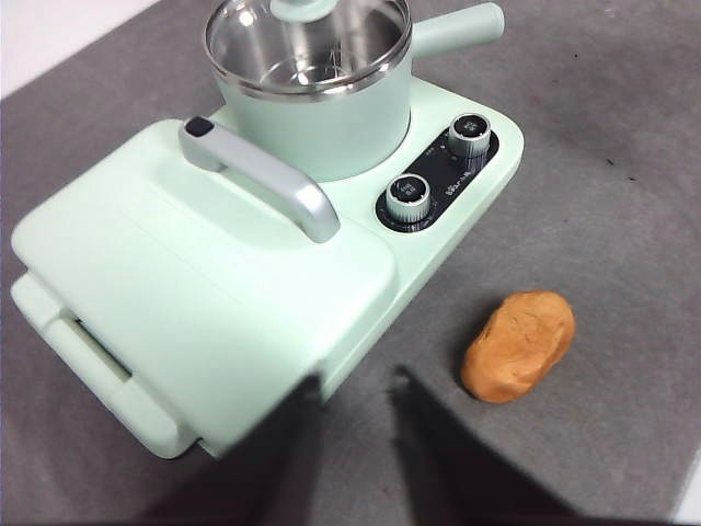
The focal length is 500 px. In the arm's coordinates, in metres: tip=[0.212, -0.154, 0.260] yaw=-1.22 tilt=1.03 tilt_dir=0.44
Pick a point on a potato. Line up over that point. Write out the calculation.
Potato: pixel (519, 344)
Where the gripper would land: below the image
Offset right in the image: about 0.078 m
Offset up in the image: about 0.108 m
Image right, in the arm's axes = (cos(yaw), sin(yaw)) = (cos(-1.22), sin(-1.22)) = (0.344, -0.939)
Image up, in the arm's axes = (-sin(yaw), cos(yaw)) = (0.939, 0.344)
Move = offset right * image right + offset up * image up = 0.078 * (0.344, -0.939) + 0.108 * (0.939, 0.344) = (0.128, -0.036) m
Target = tip + move = (0.212, -0.154) + (0.128, -0.036) = (0.340, -0.190) m
Length of the move = sqrt(0.128^2 + (-0.036)^2) = 0.133 m
Lined up before moving (within 0.02 m)? 0.133 >= 0.02, so no
